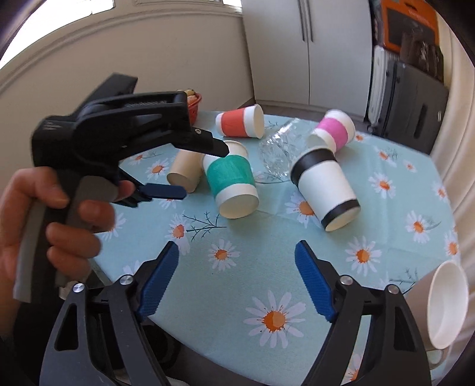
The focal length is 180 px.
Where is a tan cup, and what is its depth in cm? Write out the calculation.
Location: (185, 173)
Opposite edges: (173, 162), (201, 176)
Size in pixels = sqrt((201 - 173)**2 + (176 - 162)**2) = 31 px
True size ~ 5.0 cm
Distance = focal length * true size / size in pixels = 180 * 5.0 / 31 = 29.0 cm
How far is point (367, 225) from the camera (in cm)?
20.5
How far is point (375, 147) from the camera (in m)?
0.309
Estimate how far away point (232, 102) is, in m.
1.303
